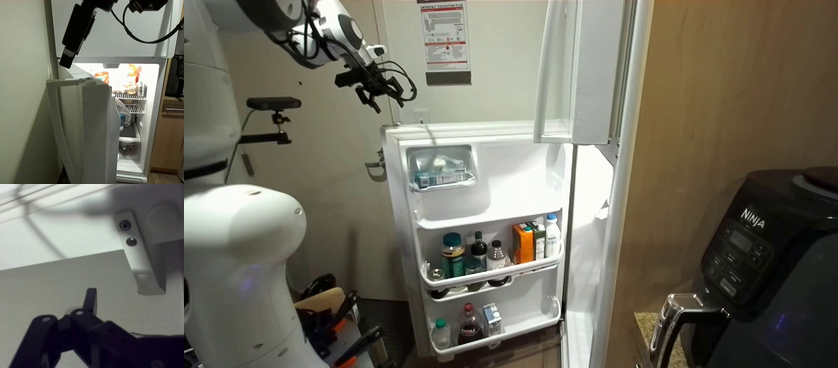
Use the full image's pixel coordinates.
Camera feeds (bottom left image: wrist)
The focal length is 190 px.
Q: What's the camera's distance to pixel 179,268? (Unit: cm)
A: About 67 centimetres.
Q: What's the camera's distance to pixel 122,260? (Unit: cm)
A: About 69 centimetres.
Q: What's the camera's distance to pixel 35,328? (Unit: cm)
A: About 10 centimetres.
